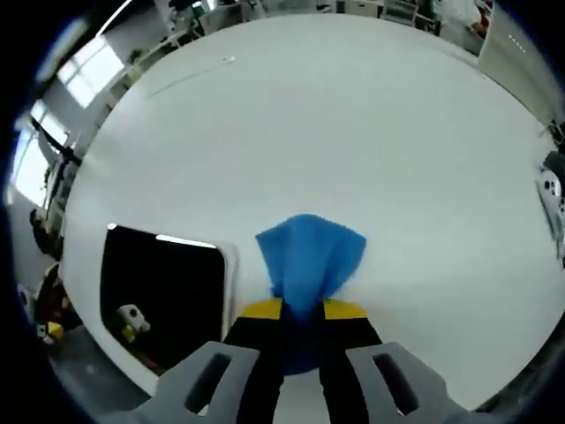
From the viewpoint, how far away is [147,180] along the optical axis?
18.9 cm

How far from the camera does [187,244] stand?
0.144 metres

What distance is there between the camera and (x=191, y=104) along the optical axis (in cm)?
23.1

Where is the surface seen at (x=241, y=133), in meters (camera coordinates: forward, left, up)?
(0.184, 0.056, 0.090)

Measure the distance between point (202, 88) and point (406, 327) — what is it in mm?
424

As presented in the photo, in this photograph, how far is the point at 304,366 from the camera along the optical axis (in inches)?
3.39

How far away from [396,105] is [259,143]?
173 millimetres

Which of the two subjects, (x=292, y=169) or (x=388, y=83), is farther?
(x=388, y=83)

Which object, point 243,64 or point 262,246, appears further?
point 243,64

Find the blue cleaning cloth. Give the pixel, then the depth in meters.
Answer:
(311, 256), 0.101 meters

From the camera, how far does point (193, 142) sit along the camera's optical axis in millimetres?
193

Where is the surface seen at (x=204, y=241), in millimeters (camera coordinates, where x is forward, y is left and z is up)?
(148, 77, -22)

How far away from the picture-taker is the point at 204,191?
0.165m

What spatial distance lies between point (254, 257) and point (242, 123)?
0.494 ft

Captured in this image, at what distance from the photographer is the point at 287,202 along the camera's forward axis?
14.9 cm

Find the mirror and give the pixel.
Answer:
(164, 291)

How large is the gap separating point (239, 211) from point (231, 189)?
0.080 feet

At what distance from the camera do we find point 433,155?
0.478 feet

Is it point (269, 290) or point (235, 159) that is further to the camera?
point (235, 159)
